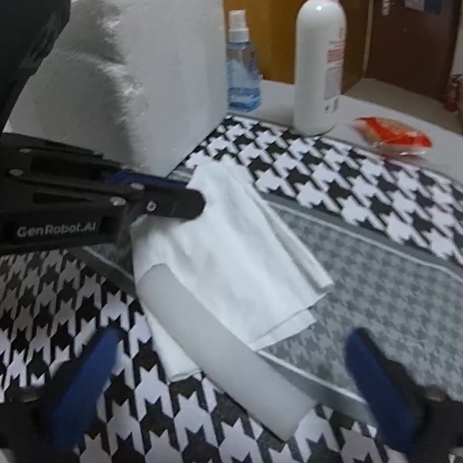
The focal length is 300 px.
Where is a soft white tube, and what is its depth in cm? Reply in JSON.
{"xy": [239, 372], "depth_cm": 12.6}
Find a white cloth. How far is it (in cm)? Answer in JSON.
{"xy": [239, 258], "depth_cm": 17.3}
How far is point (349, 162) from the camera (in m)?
0.256
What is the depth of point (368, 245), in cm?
18.6
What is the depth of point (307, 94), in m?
0.260
